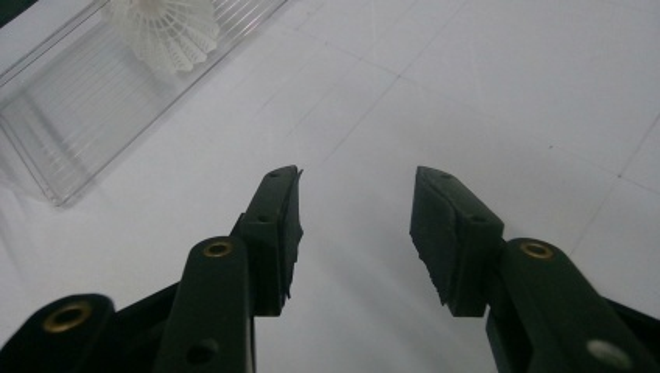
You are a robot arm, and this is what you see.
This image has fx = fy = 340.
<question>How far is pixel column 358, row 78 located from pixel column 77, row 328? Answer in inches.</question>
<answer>7.5 inches.</answer>
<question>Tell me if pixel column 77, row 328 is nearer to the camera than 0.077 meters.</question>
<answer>Yes.</answer>
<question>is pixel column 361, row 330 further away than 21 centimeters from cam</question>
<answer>No.</answer>
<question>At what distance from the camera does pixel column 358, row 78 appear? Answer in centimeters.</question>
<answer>21.1 centimeters.</answer>
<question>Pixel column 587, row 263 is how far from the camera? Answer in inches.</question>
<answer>5.5 inches.</answer>
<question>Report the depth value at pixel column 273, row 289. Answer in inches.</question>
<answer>3.0 inches.</answer>
